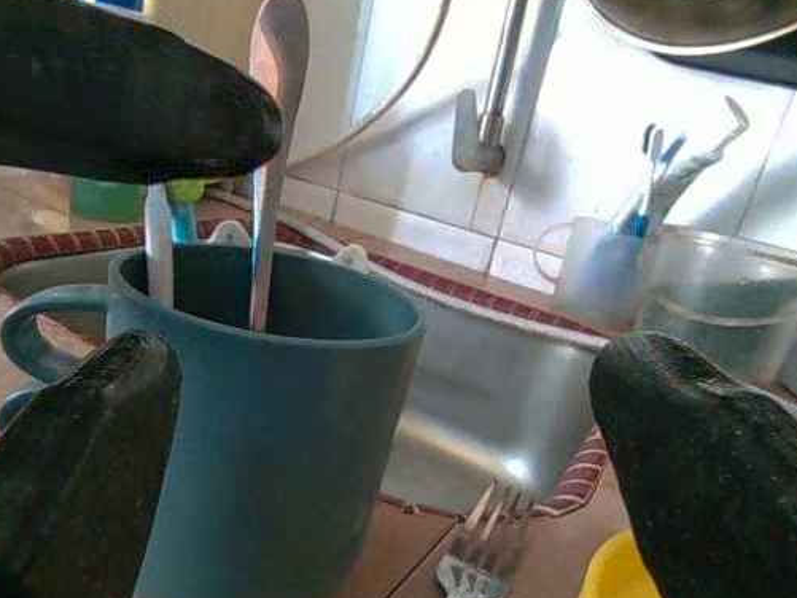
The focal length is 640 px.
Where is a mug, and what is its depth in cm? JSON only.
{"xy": [290, 412], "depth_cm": 14.8}
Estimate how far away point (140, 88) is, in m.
0.12
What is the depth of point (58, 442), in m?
0.06
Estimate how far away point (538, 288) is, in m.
0.61
